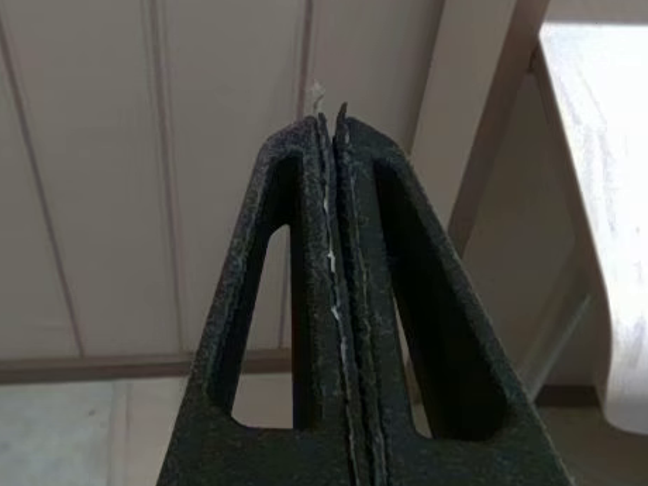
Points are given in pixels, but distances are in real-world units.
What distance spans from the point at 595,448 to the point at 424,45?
2.118 feet

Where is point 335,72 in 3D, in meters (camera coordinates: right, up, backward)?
(0.007, 0.146, -0.787)

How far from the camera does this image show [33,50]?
0.73 meters

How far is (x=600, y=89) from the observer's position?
0.49 meters

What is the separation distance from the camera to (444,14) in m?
0.72

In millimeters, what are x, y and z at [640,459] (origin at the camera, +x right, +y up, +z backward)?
(382, -265, -1186)

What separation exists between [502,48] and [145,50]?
0.34 m

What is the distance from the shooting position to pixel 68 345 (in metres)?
1.12

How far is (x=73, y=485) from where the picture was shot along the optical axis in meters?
1.09

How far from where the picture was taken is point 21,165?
84.3 cm

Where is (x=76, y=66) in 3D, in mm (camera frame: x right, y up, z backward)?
(-210, 147, -750)

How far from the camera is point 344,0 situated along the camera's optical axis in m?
0.72

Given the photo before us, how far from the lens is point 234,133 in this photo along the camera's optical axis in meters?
0.84

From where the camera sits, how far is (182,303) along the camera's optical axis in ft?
3.49

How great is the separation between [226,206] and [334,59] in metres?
0.22
